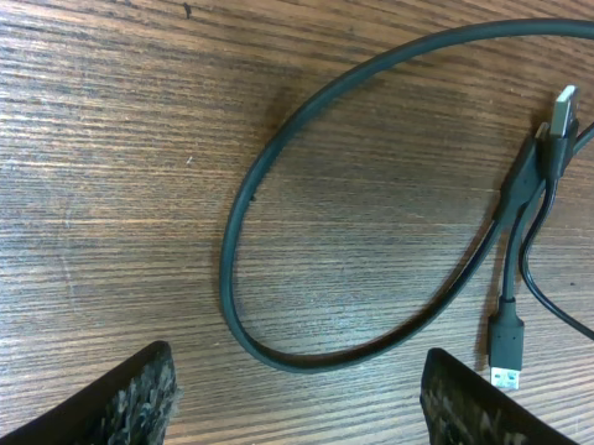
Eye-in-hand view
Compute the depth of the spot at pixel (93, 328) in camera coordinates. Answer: 117mm
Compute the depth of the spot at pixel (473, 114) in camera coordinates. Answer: 139mm
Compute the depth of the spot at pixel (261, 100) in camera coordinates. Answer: 112mm
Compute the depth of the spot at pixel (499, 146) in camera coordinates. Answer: 148mm
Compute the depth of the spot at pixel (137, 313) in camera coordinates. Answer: 120mm
